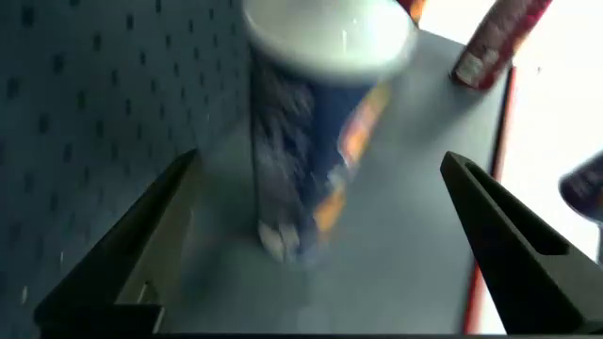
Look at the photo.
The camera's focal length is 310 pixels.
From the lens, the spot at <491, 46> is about 39.6 cm away.
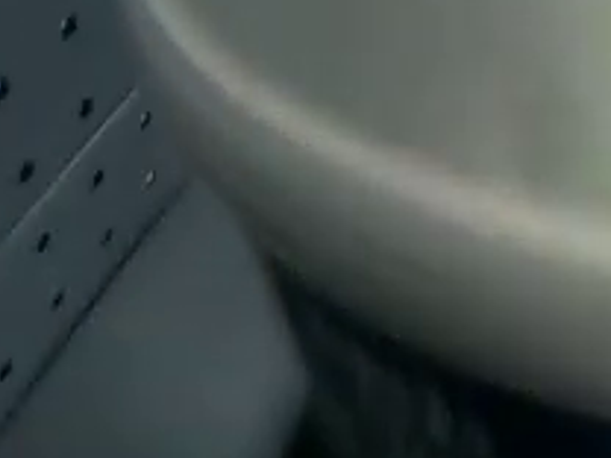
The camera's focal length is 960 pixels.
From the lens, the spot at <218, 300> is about 29.5 cm away.
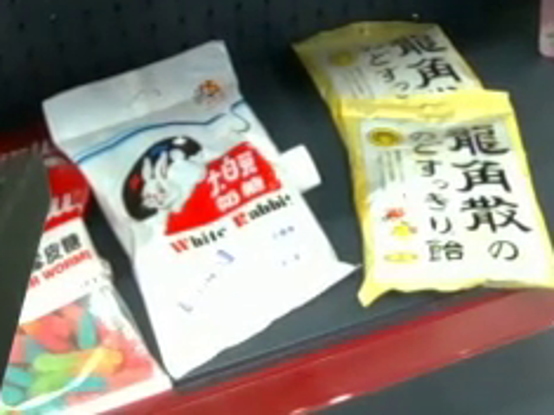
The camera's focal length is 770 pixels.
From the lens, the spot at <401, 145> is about 57.5 cm away.
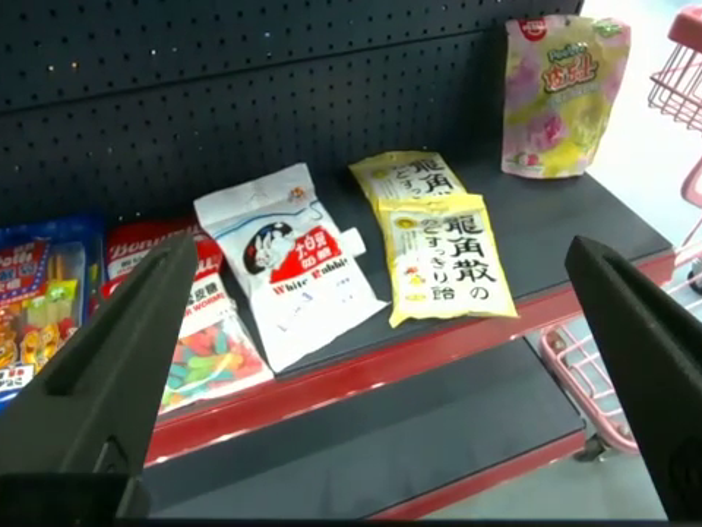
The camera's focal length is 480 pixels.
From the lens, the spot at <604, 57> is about 62.7 cm away.
